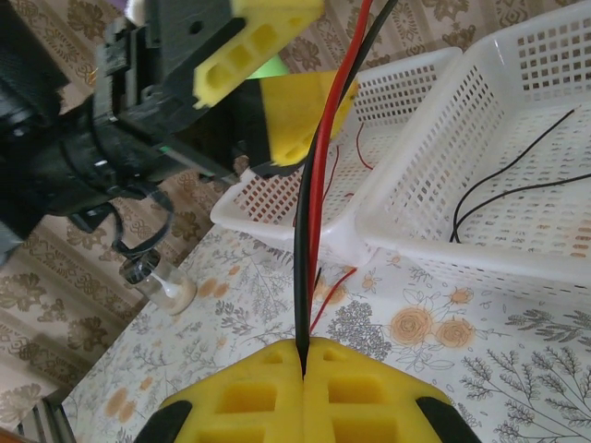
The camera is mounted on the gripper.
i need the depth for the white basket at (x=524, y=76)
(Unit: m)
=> 0.443 metres
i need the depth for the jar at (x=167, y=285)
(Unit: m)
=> 0.571 metres
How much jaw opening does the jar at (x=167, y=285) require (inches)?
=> 2.5 inches
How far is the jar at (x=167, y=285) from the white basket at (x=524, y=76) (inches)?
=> 22.8 inches
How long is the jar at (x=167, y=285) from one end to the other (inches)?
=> 4.5 inches
